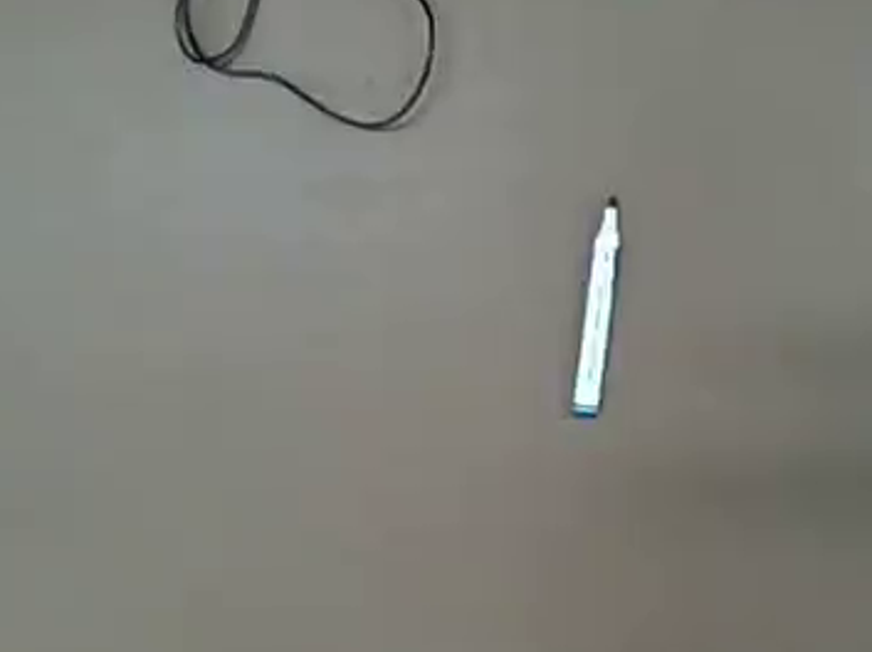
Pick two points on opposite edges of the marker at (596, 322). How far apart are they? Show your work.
Real span ≈ 13.6 cm
Endpoints: (584, 417), (614, 199)
Apparent span = √((614 − 584)² + (417 − 199)²) = 220 px
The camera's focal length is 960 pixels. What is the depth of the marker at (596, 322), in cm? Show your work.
Distance = focal length × real span / apparent span = 960 × 13.6 / 220 = 59.3 cm
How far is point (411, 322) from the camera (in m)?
0.614
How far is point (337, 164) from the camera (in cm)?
60.4
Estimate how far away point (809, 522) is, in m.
0.612
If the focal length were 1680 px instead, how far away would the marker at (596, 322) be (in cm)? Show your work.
Distance = focal length × real span / apparent span = 1680 × 13.6 / 220 = 103.9 cm
